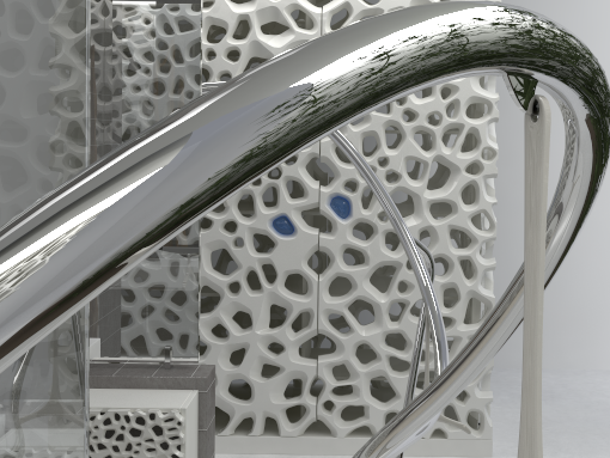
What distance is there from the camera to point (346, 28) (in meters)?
0.69

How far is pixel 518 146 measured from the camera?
8098mm

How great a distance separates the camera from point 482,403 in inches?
237

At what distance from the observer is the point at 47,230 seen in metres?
0.55

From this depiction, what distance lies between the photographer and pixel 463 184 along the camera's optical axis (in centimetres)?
590

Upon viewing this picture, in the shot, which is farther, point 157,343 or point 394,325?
point 394,325

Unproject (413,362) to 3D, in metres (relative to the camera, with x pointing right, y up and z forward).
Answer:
(0.49, -0.61, 4.84)

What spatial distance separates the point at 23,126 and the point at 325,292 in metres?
4.40

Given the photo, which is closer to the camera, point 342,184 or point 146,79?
point 146,79

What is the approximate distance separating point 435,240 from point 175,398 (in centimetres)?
272

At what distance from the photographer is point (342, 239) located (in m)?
5.97

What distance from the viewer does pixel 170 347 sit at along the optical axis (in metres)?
3.77

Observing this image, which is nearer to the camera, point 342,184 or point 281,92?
point 281,92

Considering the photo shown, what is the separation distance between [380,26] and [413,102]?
5.24m

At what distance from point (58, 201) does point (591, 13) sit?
26.0 ft

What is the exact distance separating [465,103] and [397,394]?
1693 millimetres

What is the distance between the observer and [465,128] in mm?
5870

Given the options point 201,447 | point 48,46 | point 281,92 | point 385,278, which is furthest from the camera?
point 385,278

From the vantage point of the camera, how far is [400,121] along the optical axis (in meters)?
5.89

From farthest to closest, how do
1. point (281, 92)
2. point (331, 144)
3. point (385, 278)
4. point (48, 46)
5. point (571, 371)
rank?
point (571, 371) → point (385, 278) → point (331, 144) → point (48, 46) → point (281, 92)

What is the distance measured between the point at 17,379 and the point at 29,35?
544 millimetres

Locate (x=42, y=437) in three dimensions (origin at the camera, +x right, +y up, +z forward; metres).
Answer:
(-0.44, -0.35, 1.85)

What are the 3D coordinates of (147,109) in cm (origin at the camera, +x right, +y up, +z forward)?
(-54, 42, 371)
